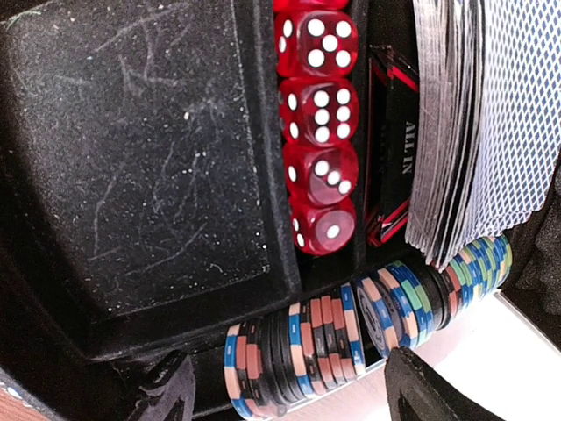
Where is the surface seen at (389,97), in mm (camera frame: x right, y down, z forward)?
(31, -33, 80)

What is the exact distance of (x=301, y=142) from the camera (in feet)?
0.23

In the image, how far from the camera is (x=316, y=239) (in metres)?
0.08

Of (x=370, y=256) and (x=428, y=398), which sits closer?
(x=428, y=398)

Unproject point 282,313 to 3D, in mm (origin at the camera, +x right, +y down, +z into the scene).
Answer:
(-1, 35, 94)

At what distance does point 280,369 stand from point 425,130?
3.26 inches

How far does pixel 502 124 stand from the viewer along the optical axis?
6.3cm

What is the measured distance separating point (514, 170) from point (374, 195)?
49 mm

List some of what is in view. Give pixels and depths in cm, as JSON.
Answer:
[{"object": "case", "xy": [131, 158], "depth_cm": 6.7}, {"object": "poker chips", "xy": [351, 324], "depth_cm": 8.9}]

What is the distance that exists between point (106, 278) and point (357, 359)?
0.08 metres

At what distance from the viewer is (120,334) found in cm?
8.0

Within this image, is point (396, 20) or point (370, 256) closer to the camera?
point (396, 20)

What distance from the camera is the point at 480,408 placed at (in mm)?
49

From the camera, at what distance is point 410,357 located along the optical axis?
0.08 metres

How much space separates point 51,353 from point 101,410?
3.1 cm

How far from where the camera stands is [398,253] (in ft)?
0.36

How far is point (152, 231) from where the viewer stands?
7.8 centimetres

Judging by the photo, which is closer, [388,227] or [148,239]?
[148,239]
